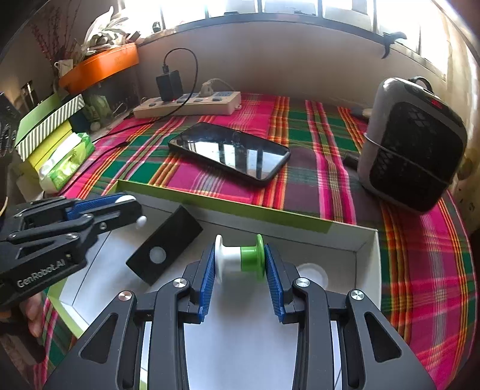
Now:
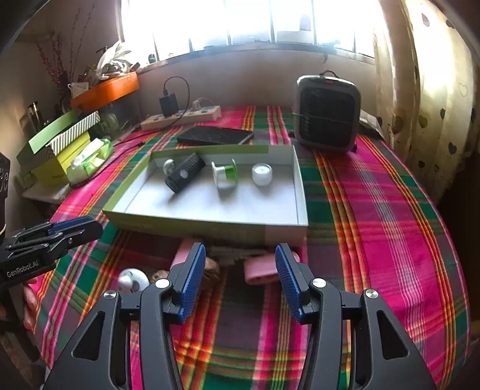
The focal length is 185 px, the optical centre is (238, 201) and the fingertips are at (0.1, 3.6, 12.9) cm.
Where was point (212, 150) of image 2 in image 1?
[217, 205]
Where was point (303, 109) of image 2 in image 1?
[387, 138]
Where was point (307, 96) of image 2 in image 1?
[400, 118]
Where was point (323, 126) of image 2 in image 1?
[406, 172]
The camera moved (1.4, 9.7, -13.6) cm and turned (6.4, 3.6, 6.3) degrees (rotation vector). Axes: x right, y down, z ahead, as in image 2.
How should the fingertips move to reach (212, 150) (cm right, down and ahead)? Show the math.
Match in image 1: (217, 205)
Lens distortion: small
With the camera's turn undone = (217, 205) rotated by (-6.4, -3.6, -6.3) degrees = (207, 229)
Disparity in y = 229 - 150 = 79 px
Pixels from centre = 229 - 201 = 28 px
Depth = (focal length * move down - pixels from centre * move ahead) / disparity = (185 * 9.7 - 28 * (-13.6)) / 79 = (1794.5 - (-380.8)) / 79 = 2175.3 / 79 = 27.5 cm
Right of the camera ~ -4.1 cm
Down from the camera ~ -7.8 cm
Offset = (right, down, depth) - fingertips = (-4.1, -7.8, 27.5) - (0.1, 3.6, 12.9) = (-4.2, -11.4, 14.6) cm
Between the fingers? no
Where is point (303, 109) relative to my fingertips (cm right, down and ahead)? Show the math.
Match in image 1: (387, 138)
Lens distortion: too large to triangulate
Depth by eye ~ 27.0 cm
Right of the camera ~ 10.8 cm
Down from the camera ~ -15.4 cm
Offset = (right, down, depth) - fingertips = (10.8, -15.4, 27.0) - (0.1, 3.6, 12.9) = (10.7, -19.0, 14.1) cm
Between the fingers? no
